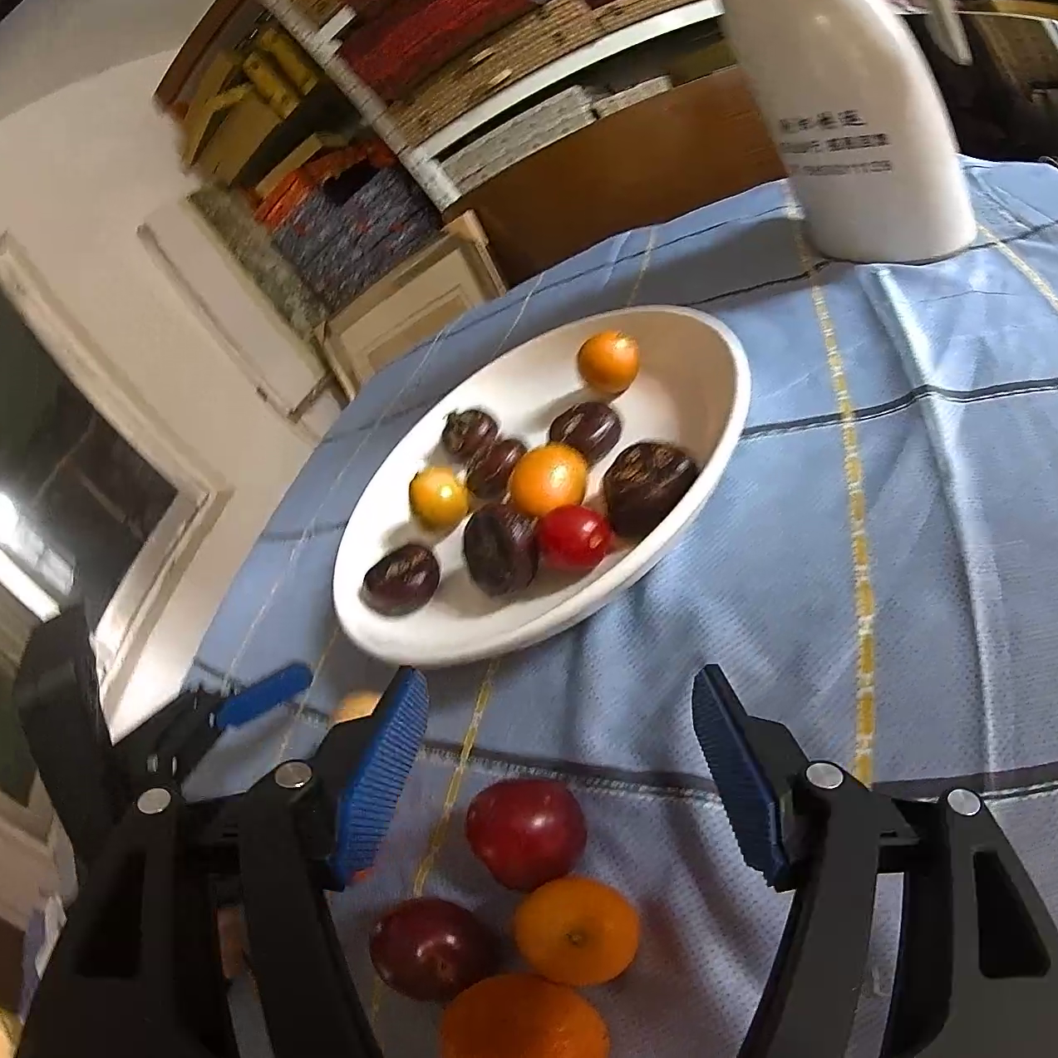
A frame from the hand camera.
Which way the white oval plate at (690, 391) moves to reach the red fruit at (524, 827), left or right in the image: left.
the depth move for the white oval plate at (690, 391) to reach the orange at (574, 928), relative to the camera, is closer
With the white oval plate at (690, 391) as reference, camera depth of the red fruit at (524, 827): closer.
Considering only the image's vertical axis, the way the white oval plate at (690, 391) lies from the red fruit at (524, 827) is up.
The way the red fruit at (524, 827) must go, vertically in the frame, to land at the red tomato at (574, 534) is up.
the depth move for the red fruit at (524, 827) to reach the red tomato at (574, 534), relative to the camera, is farther
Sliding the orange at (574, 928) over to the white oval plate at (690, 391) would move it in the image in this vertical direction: up.
